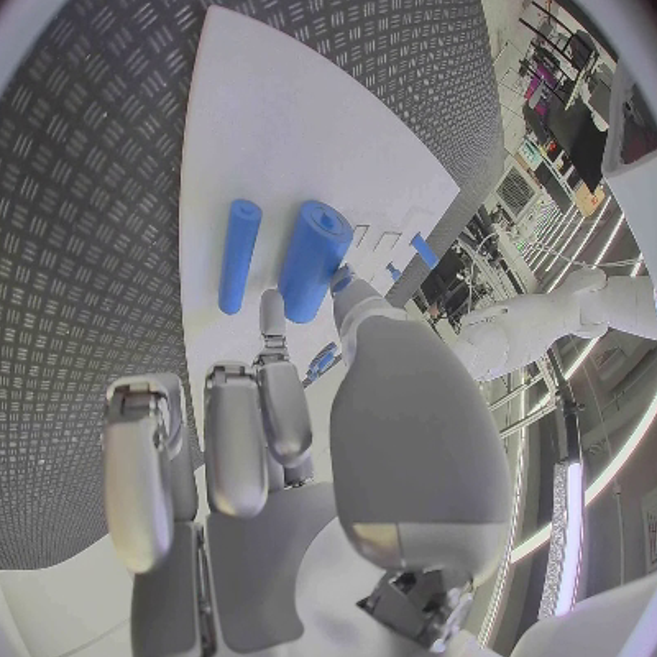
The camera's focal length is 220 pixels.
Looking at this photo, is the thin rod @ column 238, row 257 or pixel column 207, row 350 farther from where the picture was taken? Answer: Pixel column 207, row 350
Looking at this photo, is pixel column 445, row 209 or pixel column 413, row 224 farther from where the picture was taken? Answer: Pixel column 445, row 209
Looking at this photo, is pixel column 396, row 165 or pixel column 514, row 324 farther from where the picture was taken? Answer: Pixel column 514, row 324
